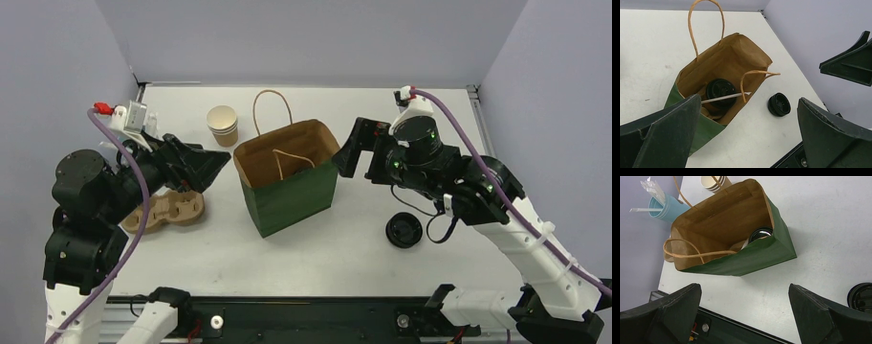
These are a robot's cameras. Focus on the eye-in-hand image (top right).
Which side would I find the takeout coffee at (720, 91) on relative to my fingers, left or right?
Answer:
left
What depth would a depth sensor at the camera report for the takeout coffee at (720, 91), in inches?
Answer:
~18.9 inches
